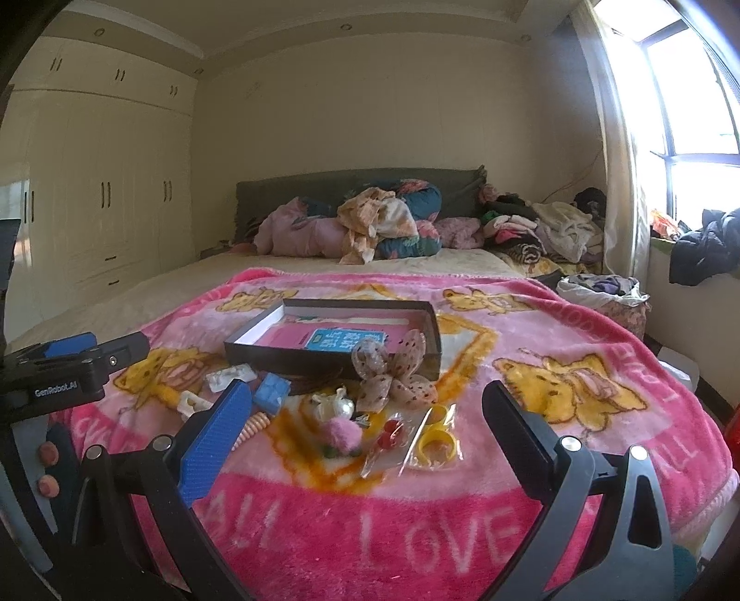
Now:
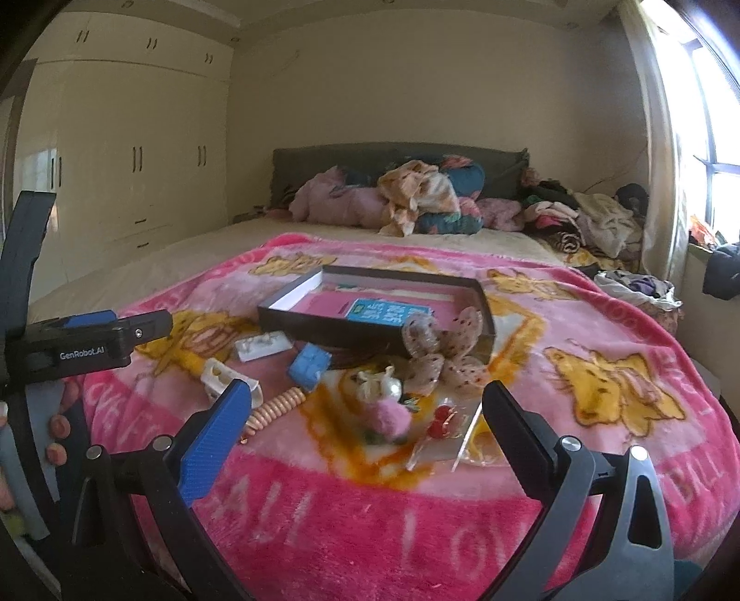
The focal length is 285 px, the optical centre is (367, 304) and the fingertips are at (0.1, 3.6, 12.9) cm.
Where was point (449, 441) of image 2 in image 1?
[397, 450]
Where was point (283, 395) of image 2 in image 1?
[250, 420]
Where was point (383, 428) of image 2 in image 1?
[336, 442]
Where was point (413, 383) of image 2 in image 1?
[364, 402]
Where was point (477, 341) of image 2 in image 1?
[423, 360]
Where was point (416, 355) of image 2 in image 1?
[366, 377]
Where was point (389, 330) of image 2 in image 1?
[344, 357]
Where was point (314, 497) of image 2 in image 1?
[281, 505]
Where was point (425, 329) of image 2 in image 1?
[371, 353]
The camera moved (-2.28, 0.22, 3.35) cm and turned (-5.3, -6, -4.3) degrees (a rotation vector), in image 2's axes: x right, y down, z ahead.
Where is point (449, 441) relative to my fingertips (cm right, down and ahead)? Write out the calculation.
Match in image 1: (397, 450)
Lens distortion: too large to triangulate
Depth by eye ≈ 19.5 cm
Right of the camera ≈ 6.3 cm
Down from the camera ≈ 10.6 cm
From the fingertips = (right, down, depth) - fingertips = (6.3, 10.6, 19.5) - (0.1, 3.6, 12.9) = (6.2, 7.0, 6.6) cm
Between the fingers? no
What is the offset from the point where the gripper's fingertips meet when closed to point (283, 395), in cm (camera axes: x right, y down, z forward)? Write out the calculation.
Match in image 1: (250, 420)
Lens distortion: too large to triangulate
Depth by eye ≈ 23.9 cm
Right of the camera ≈ -7.5 cm
Down from the camera ≈ 8.2 cm
From the fingertips = (right, down, depth) - fingertips = (-7.5, 8.2, 23.9) - (0.1, 3.6, 12.9) = (-7.6, 4.6, 11.0) cm
Between the fingers? no
